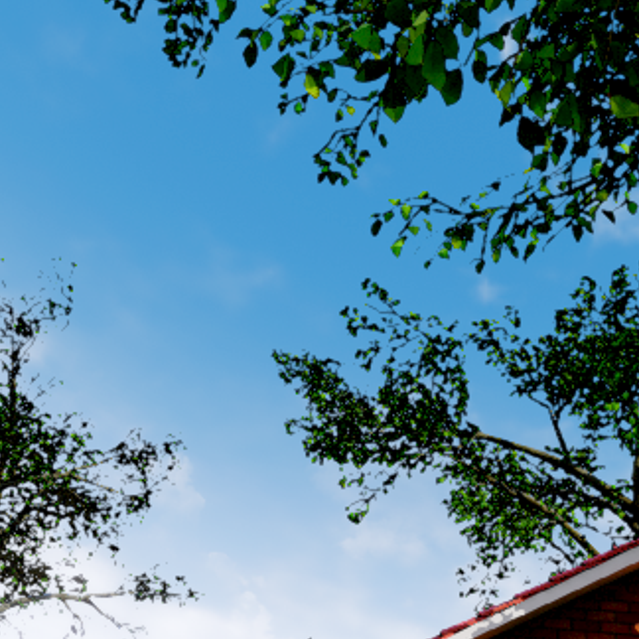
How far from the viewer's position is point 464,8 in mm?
3707

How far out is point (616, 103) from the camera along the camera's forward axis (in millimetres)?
2110

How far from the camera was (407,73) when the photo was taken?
2.02 m

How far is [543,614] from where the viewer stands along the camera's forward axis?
673cm

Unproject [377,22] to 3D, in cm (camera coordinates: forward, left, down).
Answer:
(437, -41, -181)

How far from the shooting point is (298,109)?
11539 millimetres

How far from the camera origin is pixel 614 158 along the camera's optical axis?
20.4 ft

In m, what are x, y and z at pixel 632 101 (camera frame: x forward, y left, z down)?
(2.10, -1.02, -0.68)

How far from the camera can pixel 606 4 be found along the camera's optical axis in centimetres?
489

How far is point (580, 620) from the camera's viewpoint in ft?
21.5

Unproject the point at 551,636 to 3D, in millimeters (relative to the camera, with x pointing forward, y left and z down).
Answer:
(6534, -2680, 3653)

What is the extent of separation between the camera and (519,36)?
471 centimetres
